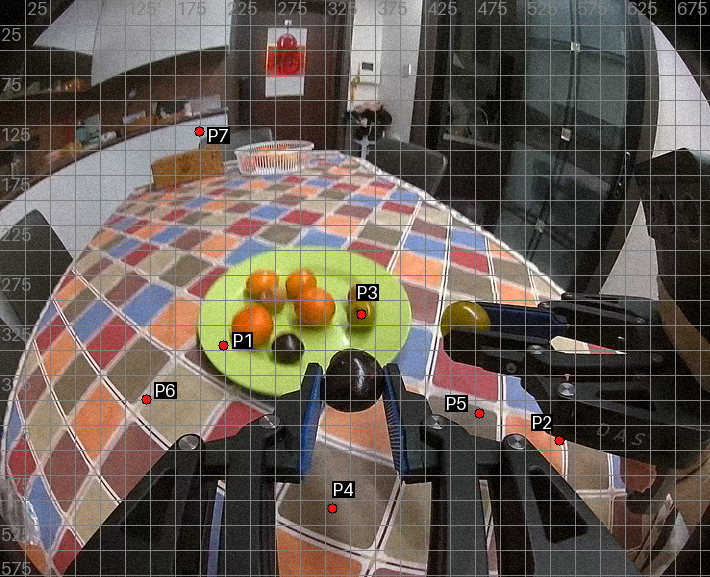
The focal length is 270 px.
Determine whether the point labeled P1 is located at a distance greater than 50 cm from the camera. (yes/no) No.
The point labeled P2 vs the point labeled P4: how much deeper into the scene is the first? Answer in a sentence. Depth-wise, the point labeled P2 exceeds the point labeled P4 by 3 cm.
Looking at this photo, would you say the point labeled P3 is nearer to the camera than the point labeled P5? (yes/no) No.
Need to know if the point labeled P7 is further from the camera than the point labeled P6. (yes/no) Yes.
